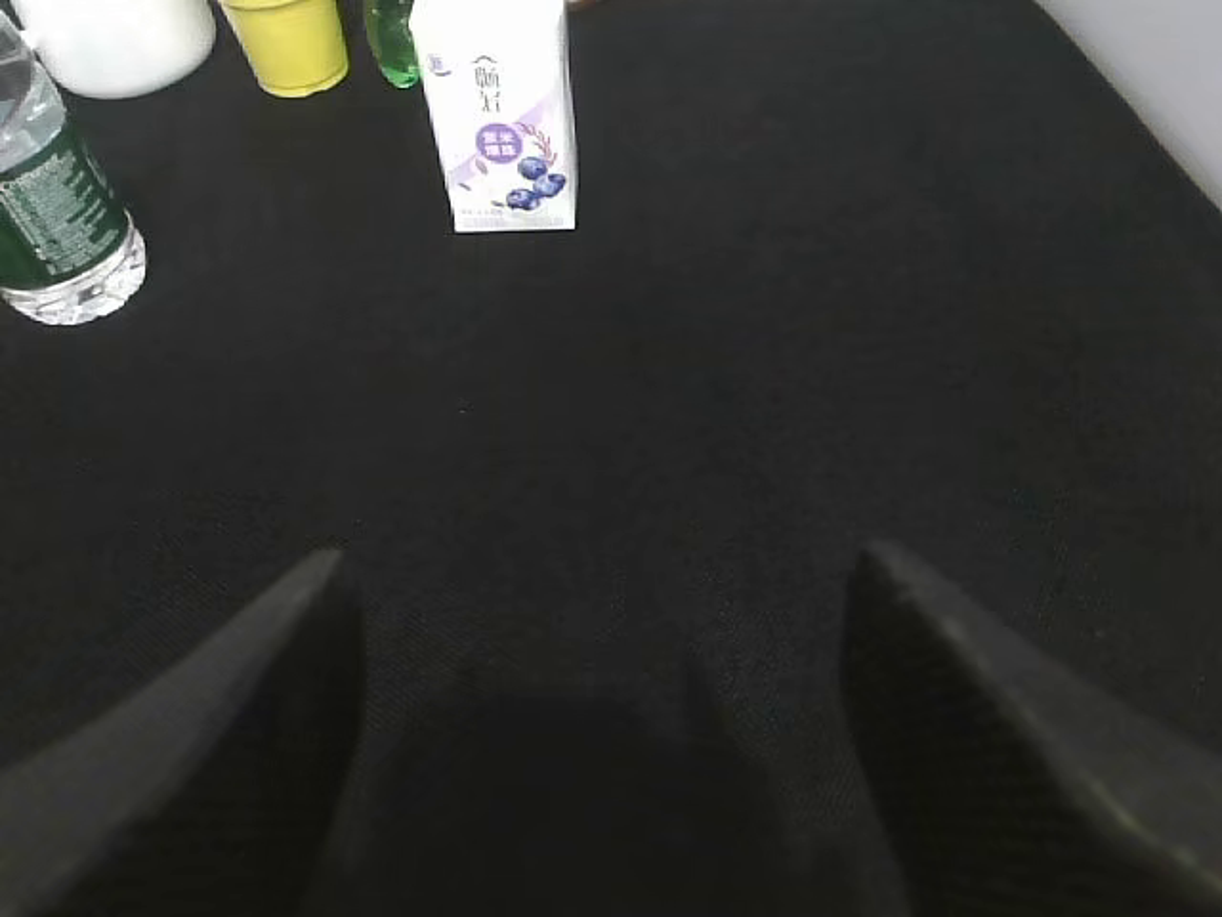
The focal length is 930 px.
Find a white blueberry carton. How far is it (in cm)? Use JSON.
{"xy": [497, 117], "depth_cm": 36.0}
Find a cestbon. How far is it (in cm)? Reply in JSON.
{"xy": [54, 228], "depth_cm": 34.4}
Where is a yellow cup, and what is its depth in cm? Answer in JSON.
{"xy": [287, 41], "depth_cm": 44.7}
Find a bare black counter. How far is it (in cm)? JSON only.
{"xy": [802, 342], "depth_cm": 35.5}
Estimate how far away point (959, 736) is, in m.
0.09
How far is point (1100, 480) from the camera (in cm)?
31.5
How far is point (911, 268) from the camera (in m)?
0.38
